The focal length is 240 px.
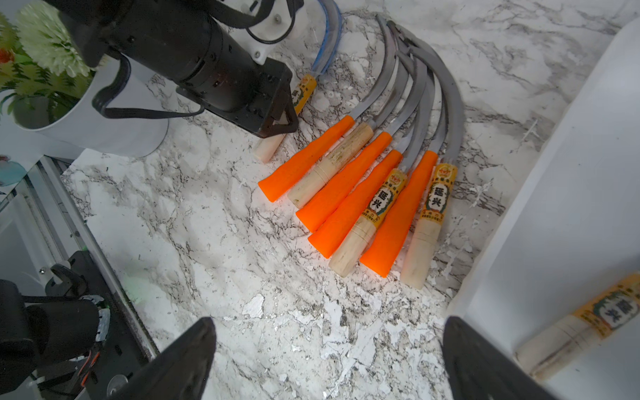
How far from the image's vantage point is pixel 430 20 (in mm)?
324

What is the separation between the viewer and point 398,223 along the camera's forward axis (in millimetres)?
257

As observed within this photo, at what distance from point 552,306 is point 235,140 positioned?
40.1 cm

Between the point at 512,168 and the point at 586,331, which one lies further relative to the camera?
the point at 512,168

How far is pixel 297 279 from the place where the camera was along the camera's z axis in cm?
27.9

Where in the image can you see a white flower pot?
(56, 97)

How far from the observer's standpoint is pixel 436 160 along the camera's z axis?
0.273 m

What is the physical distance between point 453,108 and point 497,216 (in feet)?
0.410

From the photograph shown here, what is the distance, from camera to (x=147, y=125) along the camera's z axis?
33.8 cm

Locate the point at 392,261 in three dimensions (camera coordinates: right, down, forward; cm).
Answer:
(7.7, 6.1, 25.2)

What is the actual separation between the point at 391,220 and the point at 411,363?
0.436 feet

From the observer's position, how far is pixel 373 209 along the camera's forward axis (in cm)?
25.7

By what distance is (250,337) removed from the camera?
0.275 m

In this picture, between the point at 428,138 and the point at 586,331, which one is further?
the point at 428,138

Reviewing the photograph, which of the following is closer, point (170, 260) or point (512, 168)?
point (512, 168)

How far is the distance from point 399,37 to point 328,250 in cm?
28.7

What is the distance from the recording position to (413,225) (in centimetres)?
26.5

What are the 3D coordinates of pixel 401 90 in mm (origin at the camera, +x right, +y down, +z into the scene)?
(105, -132, 305)
